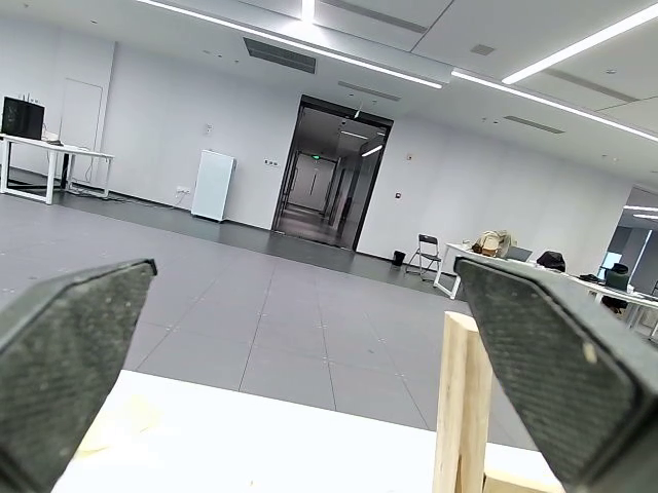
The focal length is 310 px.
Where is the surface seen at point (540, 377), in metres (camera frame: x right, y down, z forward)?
(0.043, 0.024, 0.063)

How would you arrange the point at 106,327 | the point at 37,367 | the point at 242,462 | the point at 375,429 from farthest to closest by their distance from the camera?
the point at 375,429
the point at 242,462
the point at 106,327
the point at 37,367

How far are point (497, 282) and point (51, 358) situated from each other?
0.308ft

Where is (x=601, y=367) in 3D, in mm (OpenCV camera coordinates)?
(44, 17, 49)

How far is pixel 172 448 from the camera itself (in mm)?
328

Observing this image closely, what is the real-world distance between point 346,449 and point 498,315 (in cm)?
38.5

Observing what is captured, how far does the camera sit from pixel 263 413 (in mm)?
410

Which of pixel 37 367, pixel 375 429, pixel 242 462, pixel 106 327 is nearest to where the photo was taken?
pixel 37 367

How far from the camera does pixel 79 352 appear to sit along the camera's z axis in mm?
64

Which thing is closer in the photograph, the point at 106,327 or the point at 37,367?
the point at 37,367

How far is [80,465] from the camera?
0.283m

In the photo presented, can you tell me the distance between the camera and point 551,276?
6.7 centimetres

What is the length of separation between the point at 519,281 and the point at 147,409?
42.7 centimetres

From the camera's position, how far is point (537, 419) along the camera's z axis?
0.064 m

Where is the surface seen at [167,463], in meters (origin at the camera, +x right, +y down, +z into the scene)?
(-0.156, 0.205, 0.310)

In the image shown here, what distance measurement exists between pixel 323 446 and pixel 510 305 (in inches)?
15.11

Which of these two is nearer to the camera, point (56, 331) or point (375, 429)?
point (56, 331)

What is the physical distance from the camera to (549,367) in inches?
2.36

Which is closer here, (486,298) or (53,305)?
(53,305)

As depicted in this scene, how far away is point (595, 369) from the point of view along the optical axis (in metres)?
0.050

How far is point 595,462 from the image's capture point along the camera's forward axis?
2.00 inches

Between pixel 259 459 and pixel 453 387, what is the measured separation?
242 mm
